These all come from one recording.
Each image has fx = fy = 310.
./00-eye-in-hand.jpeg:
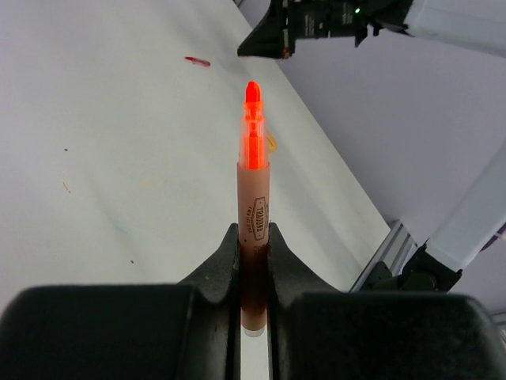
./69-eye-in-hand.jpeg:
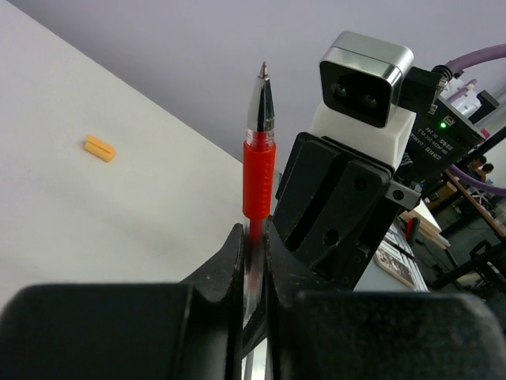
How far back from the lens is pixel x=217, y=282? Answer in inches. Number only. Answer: 3.2
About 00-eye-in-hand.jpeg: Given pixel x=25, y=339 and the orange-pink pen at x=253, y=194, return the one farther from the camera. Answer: orange-pink pen at x=253, y=194
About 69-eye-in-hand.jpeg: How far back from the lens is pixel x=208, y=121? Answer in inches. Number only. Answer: 29.5
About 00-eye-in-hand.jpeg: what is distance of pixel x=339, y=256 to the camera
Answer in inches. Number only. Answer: 21.1
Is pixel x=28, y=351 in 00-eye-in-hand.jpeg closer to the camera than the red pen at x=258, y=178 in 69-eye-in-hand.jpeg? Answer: yes
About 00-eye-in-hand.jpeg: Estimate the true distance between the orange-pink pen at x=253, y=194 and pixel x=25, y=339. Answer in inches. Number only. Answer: 3.0
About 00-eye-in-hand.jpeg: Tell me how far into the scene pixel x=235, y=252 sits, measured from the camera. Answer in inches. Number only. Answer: 4.2
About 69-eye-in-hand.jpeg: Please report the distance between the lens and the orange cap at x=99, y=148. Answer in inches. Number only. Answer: 17.9
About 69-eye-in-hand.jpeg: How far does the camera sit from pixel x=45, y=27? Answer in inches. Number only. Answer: 23.9
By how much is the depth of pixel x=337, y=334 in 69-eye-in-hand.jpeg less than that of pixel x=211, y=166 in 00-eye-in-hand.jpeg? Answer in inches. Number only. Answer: 16.3
